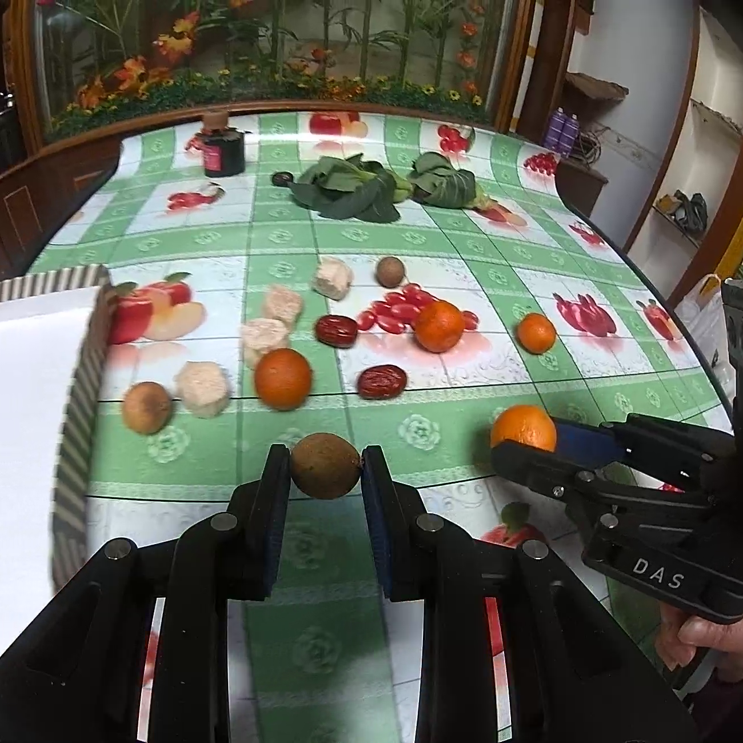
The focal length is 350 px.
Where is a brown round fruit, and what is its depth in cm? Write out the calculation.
Pixel: (326, 466)
Edges: (325, 432), (325, 499)
Span in the image = 499 − 432 = 67 px
True span ≈ 2.4 cm
Depth = focal length × true span ÷ span in the image = 350 × 2.4 ÷ 67 = 12.5 cm
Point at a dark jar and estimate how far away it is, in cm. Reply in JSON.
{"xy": [224, 152], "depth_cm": 36.9}
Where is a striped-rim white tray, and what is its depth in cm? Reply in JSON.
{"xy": [80, 395], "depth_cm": 15.3}
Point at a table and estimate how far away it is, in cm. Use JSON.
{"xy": [500, 258], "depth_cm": 31.7}
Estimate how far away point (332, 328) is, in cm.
21.1
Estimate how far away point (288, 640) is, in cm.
11.6
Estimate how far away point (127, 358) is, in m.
0.204
